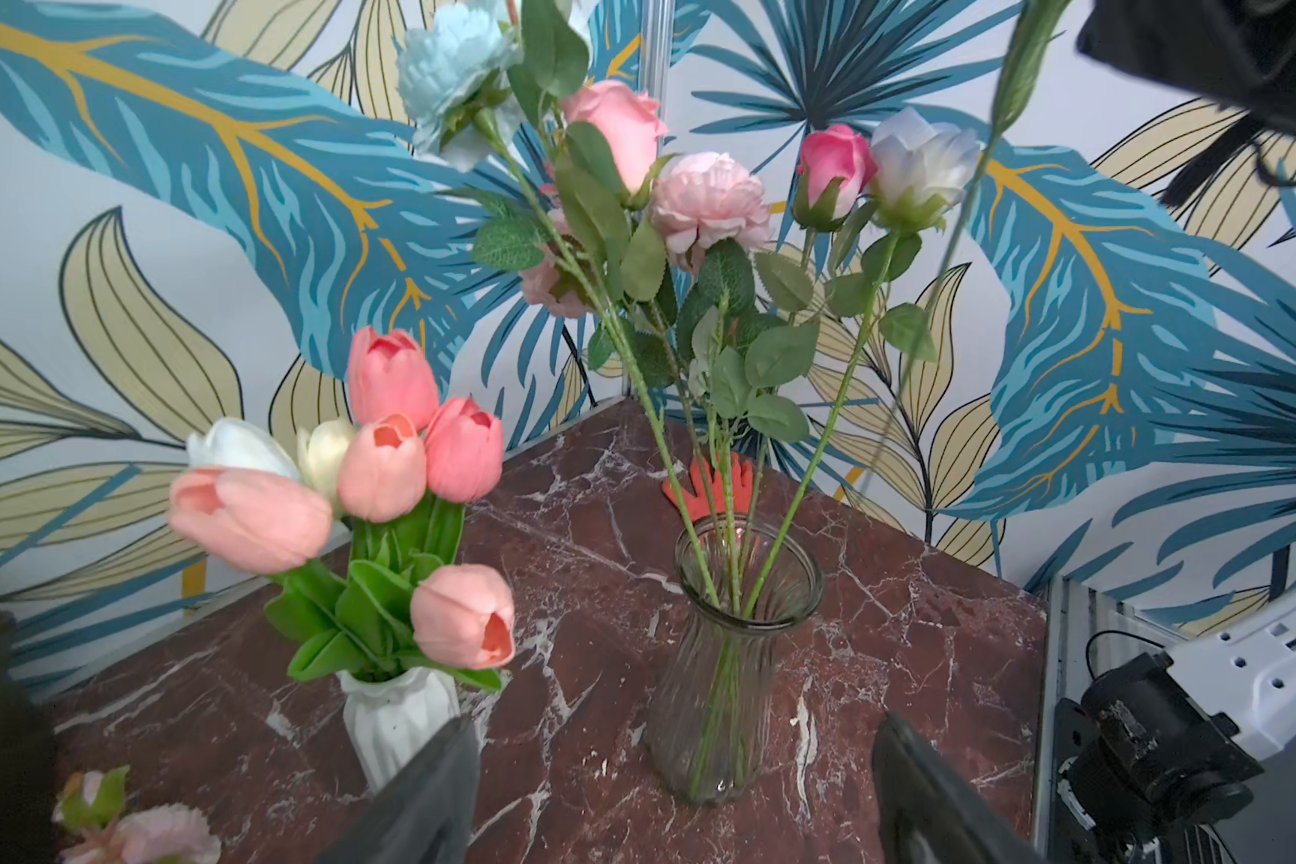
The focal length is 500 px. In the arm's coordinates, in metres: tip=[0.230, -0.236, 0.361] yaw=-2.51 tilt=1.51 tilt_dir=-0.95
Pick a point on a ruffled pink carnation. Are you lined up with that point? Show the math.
Ruffled pink carnation: pixel (706, 208)
Going straight down, the gripper lands: below the image
Offset right in the image: about 0.014 m
Offset up in the image: about 0.258 m
Image right, in the arm's axes = (cos(yaw), sin(yaw)) = (cos(-2.51), sin(-2.51)) = (-0.807, -0.590)
Image up, in the arm's axes = (-sin(yaw), cos(yaw)) = (0.590, -0.807)
Move = offset right * image right + offset up * image up = 0.014 * (-0.807, -0.590) + 0.258 * (0.590, -0.807) = (0.141, -0.216) m
Target = tip + move = (0.230, -0.236) + (0.141, -0.216) = (0.371, -0.452) m
Distance to move = sqrt(0.141^2 + (-0.216)^2) = 0.258 m
Lined up (within 0.02 m)? 0.258 >= 0.02, so no
